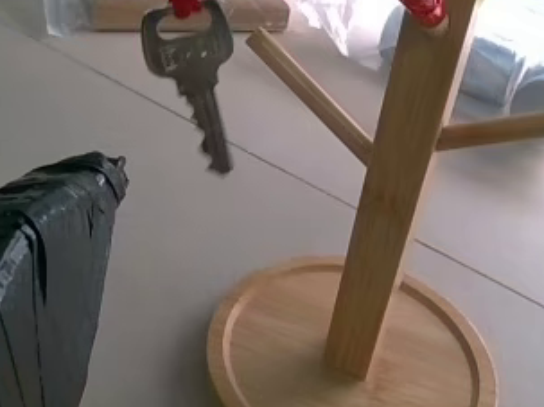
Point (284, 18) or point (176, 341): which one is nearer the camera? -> point (176, 341)
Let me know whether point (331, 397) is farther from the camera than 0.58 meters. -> no
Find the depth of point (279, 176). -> 0.390 meters
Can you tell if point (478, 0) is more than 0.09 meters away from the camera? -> yes
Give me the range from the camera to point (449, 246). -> 0.362 meters
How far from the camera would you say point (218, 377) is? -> 0.265 meters
